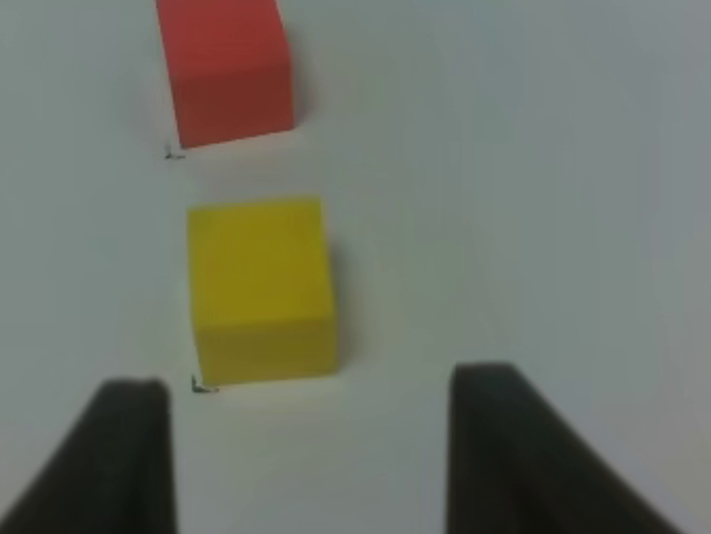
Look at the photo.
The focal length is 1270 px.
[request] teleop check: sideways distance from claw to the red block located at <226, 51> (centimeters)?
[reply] left 1.1 centimeters
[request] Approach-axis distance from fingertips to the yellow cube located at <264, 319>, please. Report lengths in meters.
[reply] roughly 0.207 meters
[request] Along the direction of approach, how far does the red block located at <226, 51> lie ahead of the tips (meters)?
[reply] roughly 0.291 meters
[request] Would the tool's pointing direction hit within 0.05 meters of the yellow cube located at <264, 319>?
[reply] nope
